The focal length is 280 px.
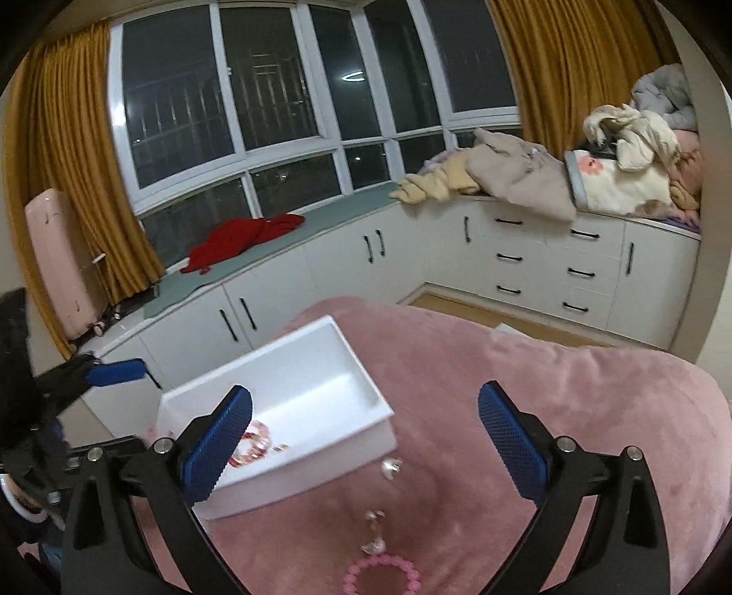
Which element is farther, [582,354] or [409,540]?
[582,354]

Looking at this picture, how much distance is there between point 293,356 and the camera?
0.375 meters

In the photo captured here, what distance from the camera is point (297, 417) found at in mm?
376

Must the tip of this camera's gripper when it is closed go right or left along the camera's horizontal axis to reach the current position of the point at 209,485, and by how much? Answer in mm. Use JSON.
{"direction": "left", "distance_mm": 50}

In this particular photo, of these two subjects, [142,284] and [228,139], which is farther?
[228,139]

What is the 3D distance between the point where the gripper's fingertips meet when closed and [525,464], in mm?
81

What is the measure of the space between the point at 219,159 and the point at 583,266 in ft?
6.061

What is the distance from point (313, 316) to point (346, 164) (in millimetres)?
1594

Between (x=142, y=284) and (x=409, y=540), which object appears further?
(x=142, y=284)

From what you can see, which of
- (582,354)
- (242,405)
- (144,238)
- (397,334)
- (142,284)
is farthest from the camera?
(144,238)

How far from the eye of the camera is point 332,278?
1.209 m

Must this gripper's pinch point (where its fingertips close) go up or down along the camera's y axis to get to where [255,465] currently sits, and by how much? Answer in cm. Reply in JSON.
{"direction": "down", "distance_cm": 11.4}

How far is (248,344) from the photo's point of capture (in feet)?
3.294

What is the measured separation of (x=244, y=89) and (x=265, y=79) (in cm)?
16.7

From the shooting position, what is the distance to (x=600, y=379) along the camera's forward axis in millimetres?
249

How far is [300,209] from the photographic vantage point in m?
1.694

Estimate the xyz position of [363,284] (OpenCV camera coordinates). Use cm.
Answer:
(-1.2, -9.4, 133.8)

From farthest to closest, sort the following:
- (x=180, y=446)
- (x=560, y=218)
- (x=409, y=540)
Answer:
(x=560, y=218), (x=409, y=540), (x=180, y=446)

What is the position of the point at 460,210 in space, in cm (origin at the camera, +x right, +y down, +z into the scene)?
(45.5, -45.3, 125.7)

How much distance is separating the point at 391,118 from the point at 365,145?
0.333 metres

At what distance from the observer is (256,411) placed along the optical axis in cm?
38.9

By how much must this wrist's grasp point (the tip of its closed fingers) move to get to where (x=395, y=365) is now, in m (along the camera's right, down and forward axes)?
(0.040, 0.052, 0.266)

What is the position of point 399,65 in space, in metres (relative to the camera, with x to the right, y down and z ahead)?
(0.254, -1.828, 1.565)

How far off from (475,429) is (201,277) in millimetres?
1037

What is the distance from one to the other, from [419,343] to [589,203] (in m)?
0.928

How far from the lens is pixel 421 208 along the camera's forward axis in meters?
1.418

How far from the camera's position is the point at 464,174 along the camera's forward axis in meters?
1.116
